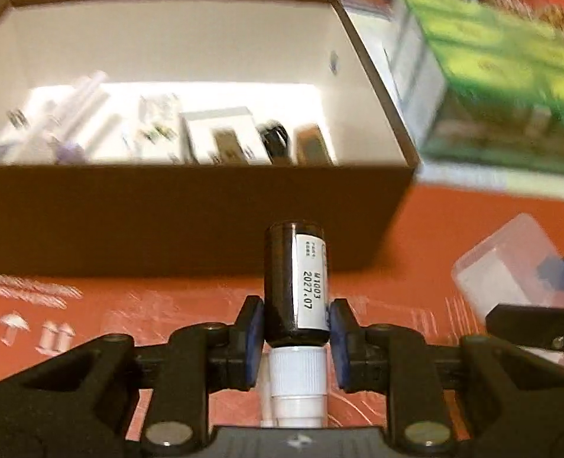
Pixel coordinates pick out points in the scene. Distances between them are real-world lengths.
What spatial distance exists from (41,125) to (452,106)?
37.2 centimetres

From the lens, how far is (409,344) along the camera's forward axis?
0.317ft

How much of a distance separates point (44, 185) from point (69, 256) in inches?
2.94

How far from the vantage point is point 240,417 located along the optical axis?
262 mm

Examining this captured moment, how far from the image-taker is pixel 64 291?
299mm

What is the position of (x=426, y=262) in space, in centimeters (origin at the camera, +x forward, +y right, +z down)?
(35.7, 12.1, 2.9)

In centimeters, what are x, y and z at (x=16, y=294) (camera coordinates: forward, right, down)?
(28.9, -20.1, 5.2)

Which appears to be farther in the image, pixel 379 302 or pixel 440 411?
pixel 379 302

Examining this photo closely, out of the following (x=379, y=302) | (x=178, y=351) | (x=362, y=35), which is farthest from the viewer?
(x=362, y=35)

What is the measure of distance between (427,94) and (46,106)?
1.333ft

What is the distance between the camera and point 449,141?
1.357 ft

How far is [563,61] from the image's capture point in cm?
44.6

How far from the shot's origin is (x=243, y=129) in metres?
0.376

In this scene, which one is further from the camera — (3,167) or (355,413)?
(355,413)

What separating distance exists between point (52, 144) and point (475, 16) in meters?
0.512

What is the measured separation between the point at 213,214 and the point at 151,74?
26.3cm

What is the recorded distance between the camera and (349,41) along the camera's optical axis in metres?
0.366

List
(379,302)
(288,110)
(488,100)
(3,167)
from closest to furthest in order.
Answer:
(3,167) < (379,302) < (488,100) < (288,110)

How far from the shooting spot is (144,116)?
0.371 meters

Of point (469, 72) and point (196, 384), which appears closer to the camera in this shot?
point (196, 384)

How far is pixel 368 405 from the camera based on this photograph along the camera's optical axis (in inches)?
10.84

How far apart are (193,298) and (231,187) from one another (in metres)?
0.106

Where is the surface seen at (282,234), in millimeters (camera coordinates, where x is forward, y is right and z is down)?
(159, 0, 2)
